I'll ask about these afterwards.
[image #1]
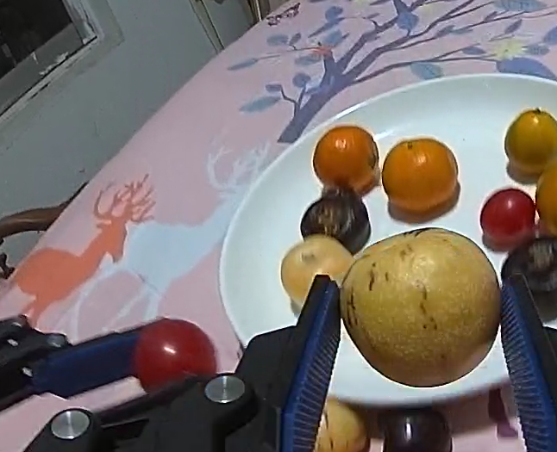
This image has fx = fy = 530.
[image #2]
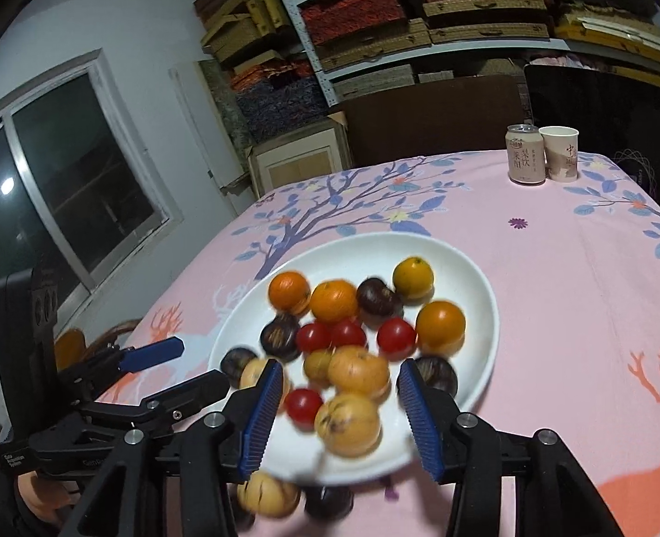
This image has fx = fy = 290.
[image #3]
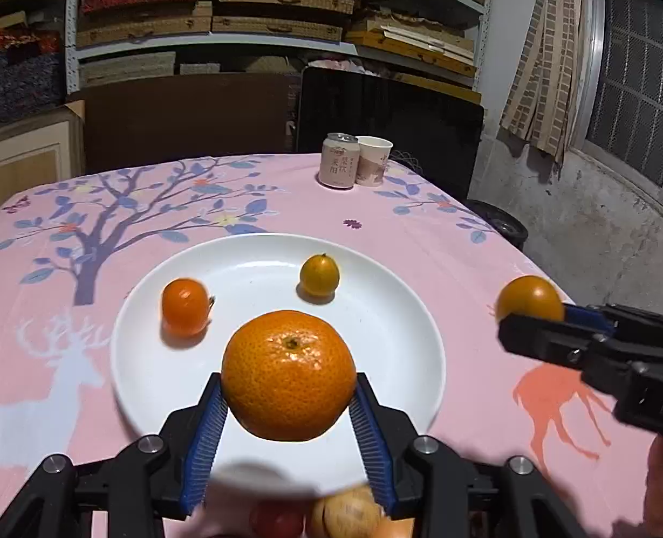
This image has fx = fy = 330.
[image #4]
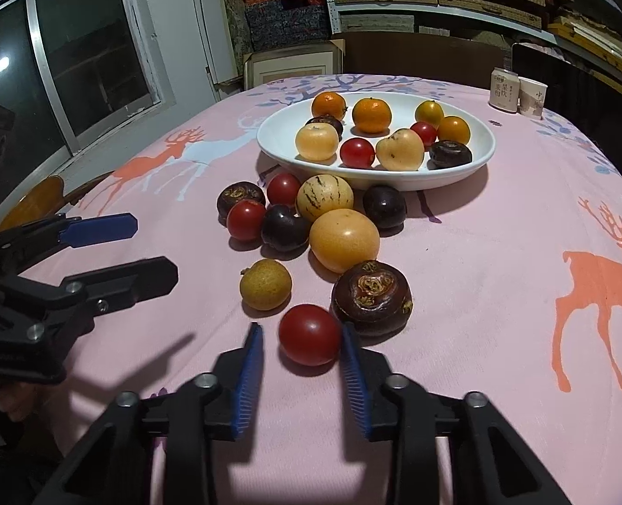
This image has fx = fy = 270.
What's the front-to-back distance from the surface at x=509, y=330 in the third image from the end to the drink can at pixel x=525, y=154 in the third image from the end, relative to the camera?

13.7 cm

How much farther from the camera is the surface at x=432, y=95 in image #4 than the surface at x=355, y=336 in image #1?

33.3 cm

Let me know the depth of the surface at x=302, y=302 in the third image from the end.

28.4 cm

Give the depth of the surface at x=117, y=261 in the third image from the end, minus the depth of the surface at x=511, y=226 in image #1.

85.5 cm

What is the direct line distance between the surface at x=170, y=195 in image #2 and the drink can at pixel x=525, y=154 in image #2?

149.2 cm

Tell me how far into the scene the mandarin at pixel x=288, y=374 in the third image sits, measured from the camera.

9.5 cm

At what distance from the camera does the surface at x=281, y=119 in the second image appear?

150.3 cm

